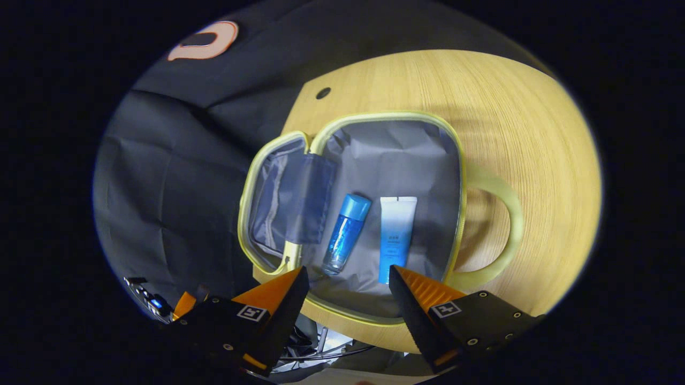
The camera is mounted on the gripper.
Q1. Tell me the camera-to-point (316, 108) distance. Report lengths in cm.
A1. ~41.8cm.

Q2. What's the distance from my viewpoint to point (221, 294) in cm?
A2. ~61.3cm.

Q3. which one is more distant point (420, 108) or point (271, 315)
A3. Point (420, 108).

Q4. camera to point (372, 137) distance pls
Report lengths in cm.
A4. ~24.6cm.

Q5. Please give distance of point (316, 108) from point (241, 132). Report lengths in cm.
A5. ~42.7cm.

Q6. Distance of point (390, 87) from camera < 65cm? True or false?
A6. True.

